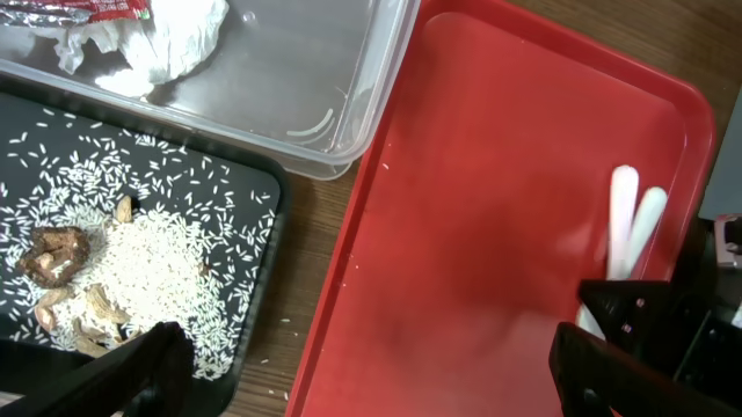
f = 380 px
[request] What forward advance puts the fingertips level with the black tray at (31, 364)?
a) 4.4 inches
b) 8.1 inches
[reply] a
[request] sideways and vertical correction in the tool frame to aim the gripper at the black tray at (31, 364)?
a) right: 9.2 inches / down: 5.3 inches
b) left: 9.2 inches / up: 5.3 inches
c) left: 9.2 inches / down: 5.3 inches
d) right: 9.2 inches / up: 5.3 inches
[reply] c
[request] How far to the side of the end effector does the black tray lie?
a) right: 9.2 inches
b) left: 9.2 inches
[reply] b
